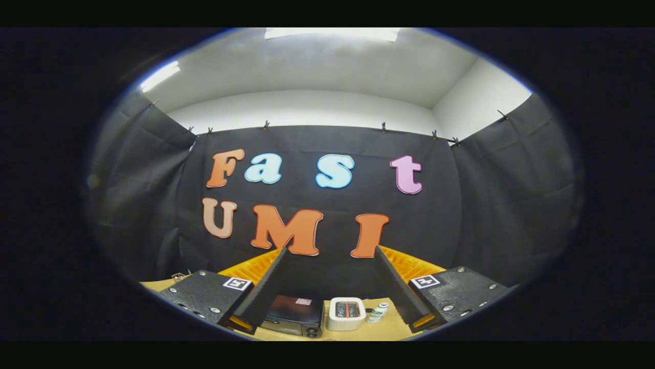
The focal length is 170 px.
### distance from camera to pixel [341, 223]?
78.8 cm

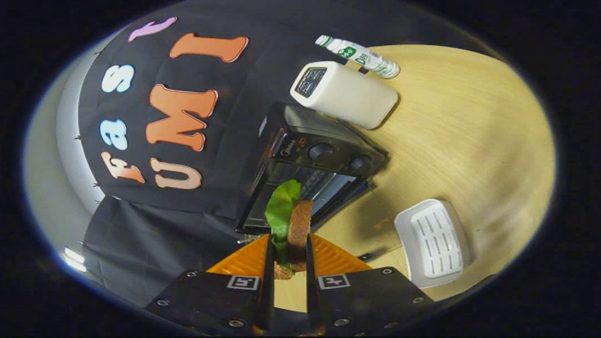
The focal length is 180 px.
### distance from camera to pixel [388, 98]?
28.6 cm

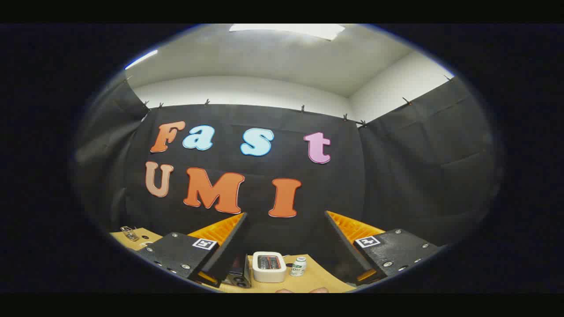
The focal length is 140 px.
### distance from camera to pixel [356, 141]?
106.6 cm

